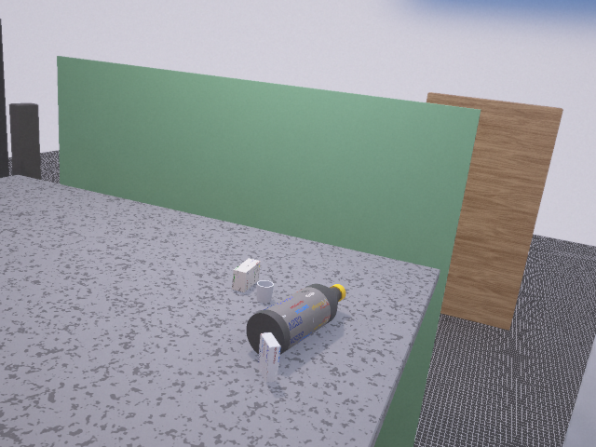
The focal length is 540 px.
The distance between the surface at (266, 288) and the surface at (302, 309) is 15.4 centimetres.
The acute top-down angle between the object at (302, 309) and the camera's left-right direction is 56 degrees.
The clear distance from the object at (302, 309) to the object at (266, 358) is 1.6 centimetres.
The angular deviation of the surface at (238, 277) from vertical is 0 degrees.
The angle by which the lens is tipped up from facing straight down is 73 degrees.
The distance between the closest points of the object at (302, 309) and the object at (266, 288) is 6.6 centimetres.
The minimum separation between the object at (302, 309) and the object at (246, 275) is 12.5 centimetres.
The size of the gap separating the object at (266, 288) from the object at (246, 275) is 2.8 centimetres.
